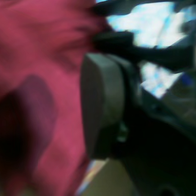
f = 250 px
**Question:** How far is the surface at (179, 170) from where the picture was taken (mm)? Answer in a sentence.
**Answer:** From the lens, the surface at (179, 170) is about 74 mm away.

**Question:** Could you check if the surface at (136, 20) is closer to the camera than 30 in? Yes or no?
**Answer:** Yes.

